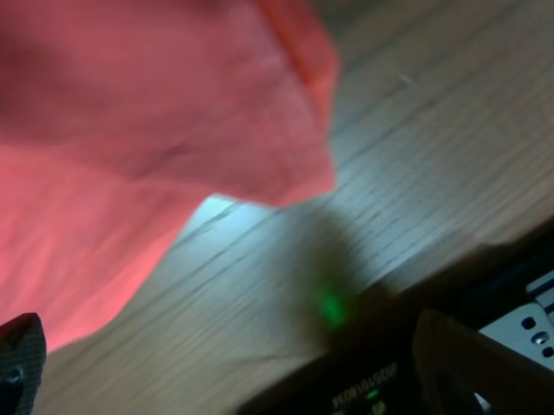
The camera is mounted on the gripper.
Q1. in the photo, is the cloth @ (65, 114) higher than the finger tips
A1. Yes

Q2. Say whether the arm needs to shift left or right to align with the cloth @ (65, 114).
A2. Left

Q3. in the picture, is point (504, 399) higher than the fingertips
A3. No

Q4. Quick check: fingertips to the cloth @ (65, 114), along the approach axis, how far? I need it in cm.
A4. 7.4 centimetres

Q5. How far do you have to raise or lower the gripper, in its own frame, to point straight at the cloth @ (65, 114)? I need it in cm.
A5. Up: 4.3 centimetres

